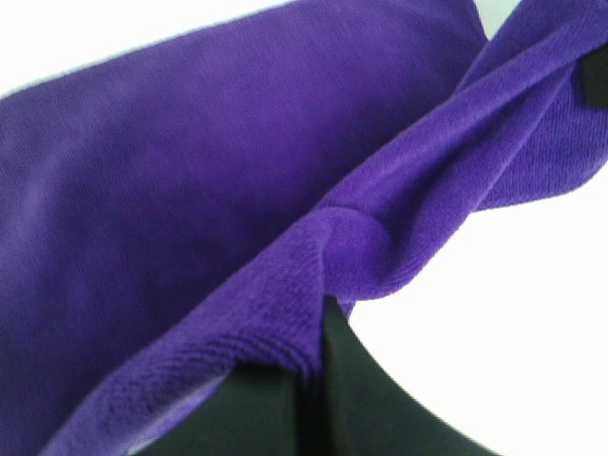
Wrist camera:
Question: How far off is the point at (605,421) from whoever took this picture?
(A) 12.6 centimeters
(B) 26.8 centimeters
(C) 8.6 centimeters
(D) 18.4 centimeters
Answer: B

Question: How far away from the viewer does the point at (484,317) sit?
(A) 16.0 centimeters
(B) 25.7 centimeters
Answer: B

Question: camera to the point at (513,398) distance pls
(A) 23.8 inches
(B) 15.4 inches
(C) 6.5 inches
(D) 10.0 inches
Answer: D

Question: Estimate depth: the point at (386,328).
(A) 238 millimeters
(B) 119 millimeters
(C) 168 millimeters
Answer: A

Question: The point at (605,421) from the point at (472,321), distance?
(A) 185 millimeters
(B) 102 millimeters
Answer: B

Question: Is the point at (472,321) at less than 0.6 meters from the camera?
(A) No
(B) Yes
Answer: B

